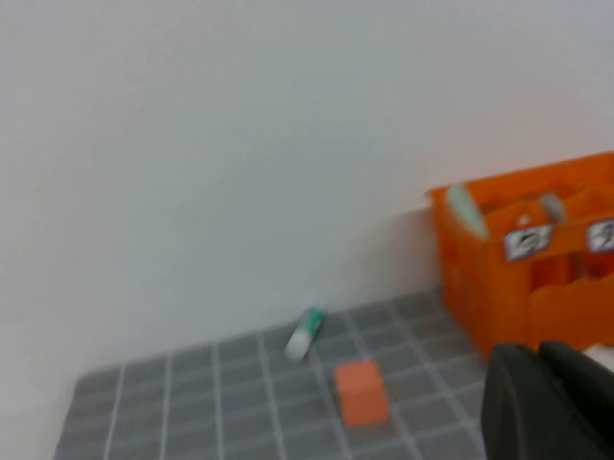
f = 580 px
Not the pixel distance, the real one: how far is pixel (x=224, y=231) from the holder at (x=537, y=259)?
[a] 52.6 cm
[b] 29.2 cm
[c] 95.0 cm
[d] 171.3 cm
[b] 29.2 cm
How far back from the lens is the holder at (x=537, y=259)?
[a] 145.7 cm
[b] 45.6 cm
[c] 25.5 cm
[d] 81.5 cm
[b] 45.6 cm
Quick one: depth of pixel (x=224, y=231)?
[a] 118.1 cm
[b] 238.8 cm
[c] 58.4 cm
[c] 58.4 cm
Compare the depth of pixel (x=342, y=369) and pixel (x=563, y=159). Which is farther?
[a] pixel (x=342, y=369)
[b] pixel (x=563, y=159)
[b] pixel (x=563, y=159)
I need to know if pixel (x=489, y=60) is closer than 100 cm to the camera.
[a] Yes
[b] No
[a] Yes
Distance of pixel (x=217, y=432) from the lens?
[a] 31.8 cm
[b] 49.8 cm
[b] 49.8 cm
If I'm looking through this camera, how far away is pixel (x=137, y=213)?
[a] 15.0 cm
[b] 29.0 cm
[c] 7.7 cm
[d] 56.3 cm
[d] 56.3 cm
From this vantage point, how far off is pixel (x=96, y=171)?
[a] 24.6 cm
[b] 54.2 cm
[b] 54.2 cm
